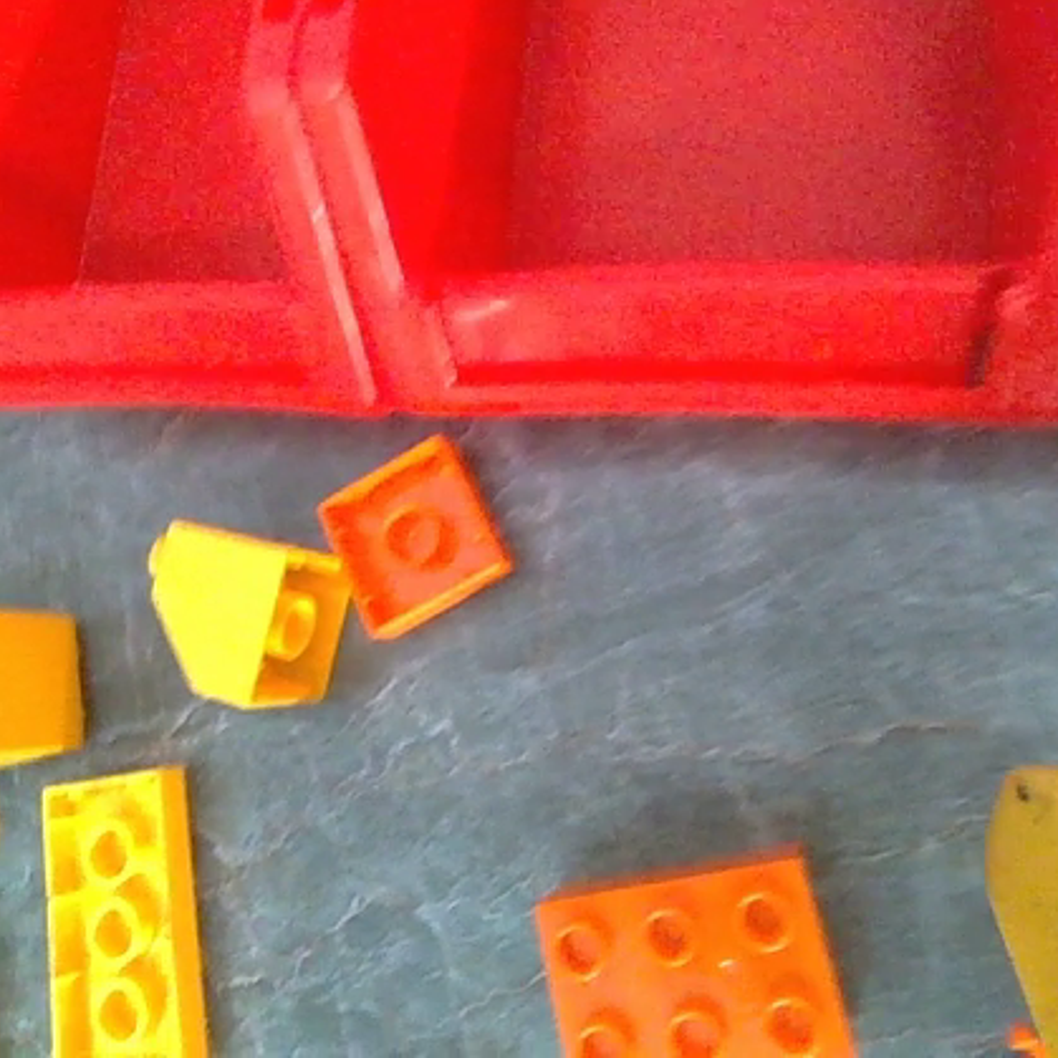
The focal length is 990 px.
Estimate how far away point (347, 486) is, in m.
0.228
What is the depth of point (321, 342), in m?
0.188
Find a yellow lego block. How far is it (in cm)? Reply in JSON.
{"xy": [117, 857], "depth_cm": 21.6}
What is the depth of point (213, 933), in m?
0.215
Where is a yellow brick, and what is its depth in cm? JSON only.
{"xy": [253, 609], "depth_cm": 19.4}
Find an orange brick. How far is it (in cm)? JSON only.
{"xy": [708, 963], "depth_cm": 16.4}
